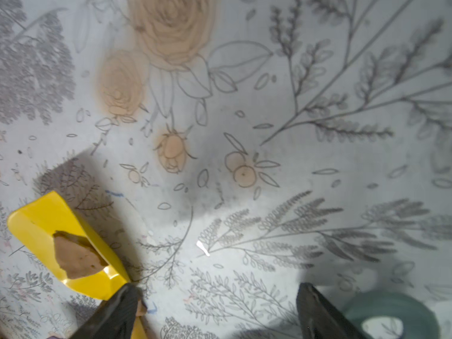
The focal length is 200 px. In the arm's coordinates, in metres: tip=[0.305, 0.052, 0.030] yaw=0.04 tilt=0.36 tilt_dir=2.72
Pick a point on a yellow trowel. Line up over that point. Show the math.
Yellow trowel: pixel (57, 223)
Where the gripper would land: (230, 263)
Gap right in the image ≈ -0.112 m
Gap up in the image ≈ 0.011 m
Image right, in the arm's axes = (cos(yaw), sin(yaw)) = (cos(0.04), sin(0.04)) = (0.999, 0.040)
Image up, in the arm's axes = (-sin(yaw), cos(yaw)) = (-0.040, 0.999)
Move = gap right * image right + gap up * image up = -0.112 * (0.999, 0.040) + 0.011 * (-0.040, 0.999) = (-0.112, 0.007) m
Goal = tip + move = (0.305, 0.052) + (-0.112, 0.007) = (0.193, 0.059) m
Distance to move = sqrt((-0.112)^2 + 0.007^2) = 0.112 m
Lined up before the move (within 0.02 m)? 0.112 >= 0.02, so no
